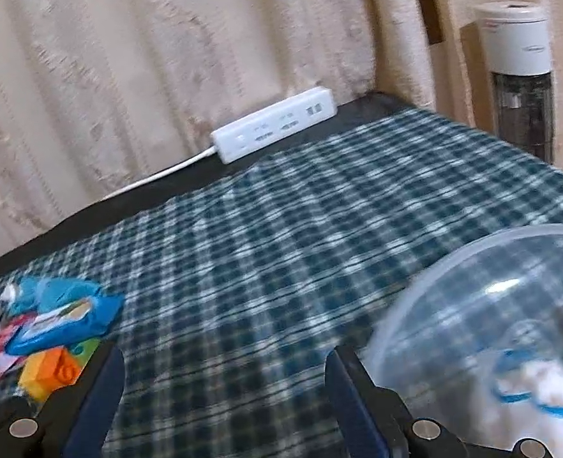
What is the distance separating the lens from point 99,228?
0.497 m

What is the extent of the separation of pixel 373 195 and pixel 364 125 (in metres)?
0.177

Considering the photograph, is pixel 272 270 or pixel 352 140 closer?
pixel 272 270

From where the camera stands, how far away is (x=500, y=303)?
0.219 metres

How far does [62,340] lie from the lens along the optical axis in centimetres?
26.9

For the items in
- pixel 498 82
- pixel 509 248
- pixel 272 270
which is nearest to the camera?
pixel 509 248

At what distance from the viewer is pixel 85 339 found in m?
0.282

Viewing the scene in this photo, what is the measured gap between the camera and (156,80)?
1.634 ft

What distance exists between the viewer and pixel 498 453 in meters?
0.070

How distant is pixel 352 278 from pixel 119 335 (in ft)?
0.644

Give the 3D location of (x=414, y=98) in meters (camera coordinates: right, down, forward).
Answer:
(0.203, -0.193, 0.543)

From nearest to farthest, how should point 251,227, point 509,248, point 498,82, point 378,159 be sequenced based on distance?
point 509,248
point 251,227
point 378,159
point 498,82

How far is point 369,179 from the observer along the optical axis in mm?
391

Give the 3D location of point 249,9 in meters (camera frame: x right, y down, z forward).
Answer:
(-0.034, -0.302, 0.482)

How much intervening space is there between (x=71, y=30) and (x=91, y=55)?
1.85 inches

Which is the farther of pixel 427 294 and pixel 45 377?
pixel 45 377

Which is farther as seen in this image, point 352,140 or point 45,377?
point 352,140

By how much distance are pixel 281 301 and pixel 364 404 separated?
0.198 m

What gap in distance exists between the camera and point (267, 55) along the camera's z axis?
1.718 ft

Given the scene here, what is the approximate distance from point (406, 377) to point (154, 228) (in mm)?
341

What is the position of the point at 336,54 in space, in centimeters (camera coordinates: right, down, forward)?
(8.9, -26.0, 54.7)

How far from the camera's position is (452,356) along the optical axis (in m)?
0.203

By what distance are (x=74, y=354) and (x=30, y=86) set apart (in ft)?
1.246
